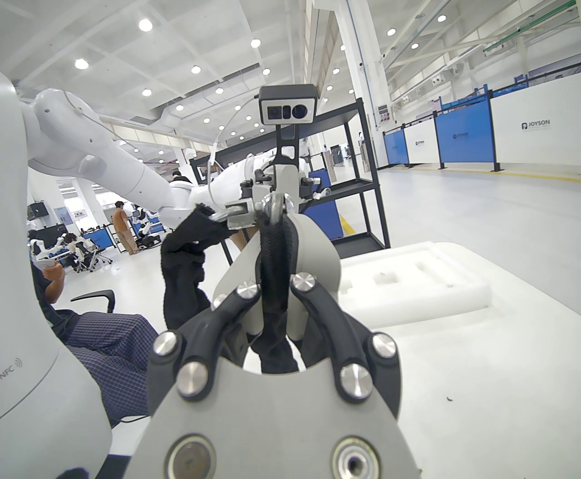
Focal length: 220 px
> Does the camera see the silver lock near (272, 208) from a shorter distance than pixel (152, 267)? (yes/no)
Yes.
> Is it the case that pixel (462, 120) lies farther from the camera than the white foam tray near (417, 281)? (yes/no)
Yes.
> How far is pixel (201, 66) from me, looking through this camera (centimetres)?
~508.5 centimetres.
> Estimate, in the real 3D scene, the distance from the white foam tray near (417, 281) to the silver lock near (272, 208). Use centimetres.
~42.4 centimetres.
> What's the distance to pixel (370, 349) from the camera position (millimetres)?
~66 millimetres.
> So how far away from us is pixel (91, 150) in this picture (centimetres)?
~41.2 centimetres.
